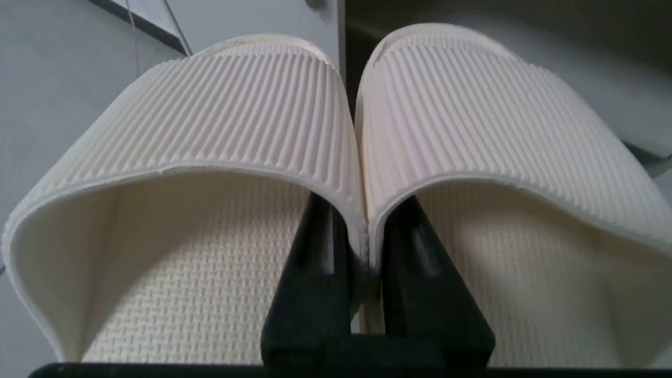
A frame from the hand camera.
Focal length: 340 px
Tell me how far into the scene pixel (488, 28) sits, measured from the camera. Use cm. The depth is 37.3 cm.
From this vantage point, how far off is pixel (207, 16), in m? Somewhere near 0.414 m.
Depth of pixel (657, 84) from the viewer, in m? About 0.330 m from the camera.
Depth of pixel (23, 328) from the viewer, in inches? It's 35.1 in away.
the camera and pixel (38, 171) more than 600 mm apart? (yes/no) Yes
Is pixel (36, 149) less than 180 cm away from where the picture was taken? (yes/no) Yes
